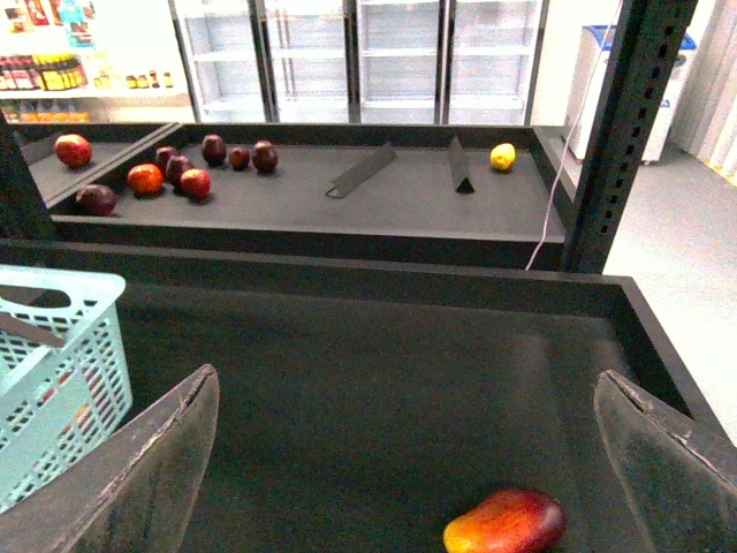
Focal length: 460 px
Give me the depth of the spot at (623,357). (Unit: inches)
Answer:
27.3 inches.
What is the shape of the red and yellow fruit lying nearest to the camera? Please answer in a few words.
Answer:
Rounded and oval
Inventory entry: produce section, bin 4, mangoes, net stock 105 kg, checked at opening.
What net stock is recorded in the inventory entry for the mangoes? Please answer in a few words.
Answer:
105 kg
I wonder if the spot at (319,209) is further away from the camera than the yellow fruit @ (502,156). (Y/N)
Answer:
N.
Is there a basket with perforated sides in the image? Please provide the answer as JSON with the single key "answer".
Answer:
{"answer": "yes"}
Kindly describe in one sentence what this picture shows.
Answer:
The picture shows black display bins in a shop-like setting, with several fruits, a pale green basket on the left, glass-fronted shelving in the background and dark gripper fingers in the foreground.
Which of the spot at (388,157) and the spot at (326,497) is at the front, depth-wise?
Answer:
The spot at (326,497).
